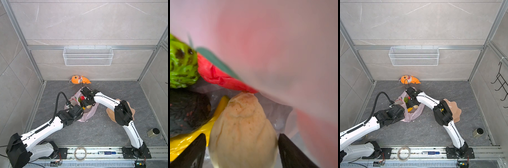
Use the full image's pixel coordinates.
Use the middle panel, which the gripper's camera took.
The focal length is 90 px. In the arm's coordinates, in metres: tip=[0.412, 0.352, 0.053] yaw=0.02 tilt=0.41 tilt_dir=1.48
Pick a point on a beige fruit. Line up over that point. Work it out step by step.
Beige fruit: pixel (241, 116)
Spot straight below the gripper: (244, 138)
Error right in the image ~ -0.003 m
Error up in the image ~ 0.024 m
Image right, in the arm's axes = (cos(yaw), sin(yaw)) = (cos(0.02), sin(0.02)) = (1.000, 0.020)
Image up, in the arm's axes = (-sin(yaw), cos(yaw)) = (-0.020, 1.000)
Move = error right * image right + error up * image up = -0.003 * (1.000, 0.020) + 0.024 * (-0.020, 1.000) = (-0.003, 0.024) m
Target = tip + move = (0.412, 0.352) + (-0.003, 0.024) = (0.409, 0.376) m
Length of the move = sqrt((-0.003)**2 + 0.024**2) = 0.024 m
Lined up before moving (within 0.02 m)? 0.024 >= 0.02, so no
